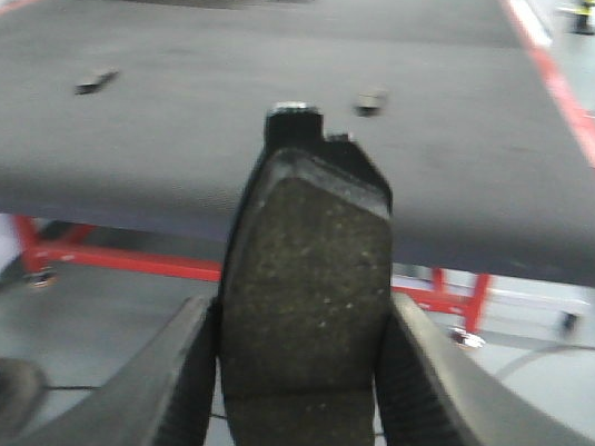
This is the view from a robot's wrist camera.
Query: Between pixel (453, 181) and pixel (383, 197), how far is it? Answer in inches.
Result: 23.8 in
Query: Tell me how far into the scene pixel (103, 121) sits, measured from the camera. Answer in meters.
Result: 0.825 m
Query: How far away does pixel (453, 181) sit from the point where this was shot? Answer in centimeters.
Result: 69.6 cm
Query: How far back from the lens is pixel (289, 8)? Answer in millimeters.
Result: 1431 mm
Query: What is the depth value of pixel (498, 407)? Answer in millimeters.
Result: 77 mm
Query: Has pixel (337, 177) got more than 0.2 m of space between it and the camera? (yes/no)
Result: no
